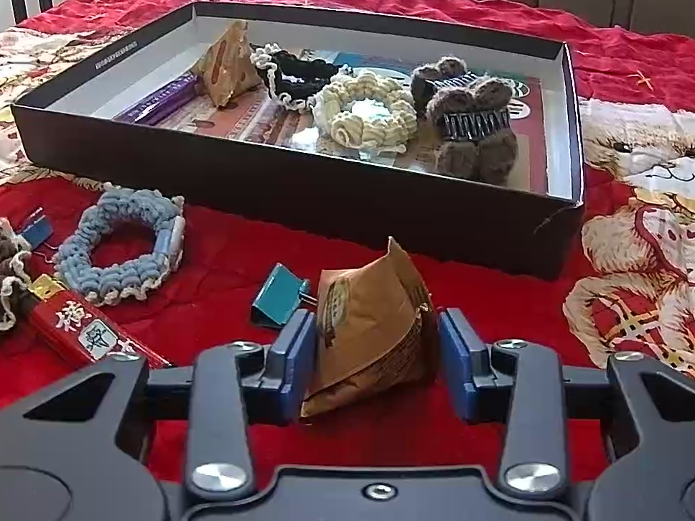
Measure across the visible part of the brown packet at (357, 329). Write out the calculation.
True span ≈ 3.5 cm
Endpoints: (338, 270), (378, 393)
Span in the image = √((378 - 338)² + (393 - 270)²) = 129 px
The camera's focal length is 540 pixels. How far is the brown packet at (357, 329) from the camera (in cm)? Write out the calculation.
Distance from the camera = focal length · true span / span in the image = 540 · 3.5 / 129 = 14.7 cm
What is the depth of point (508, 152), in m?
0.26
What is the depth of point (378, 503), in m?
0.05
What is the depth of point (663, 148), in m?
0.32
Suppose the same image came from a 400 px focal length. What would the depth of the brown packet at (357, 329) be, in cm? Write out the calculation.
Distance from the camera = focal length · true span / span in the image = 400 · 3.5 / 129 = 10.9 cm
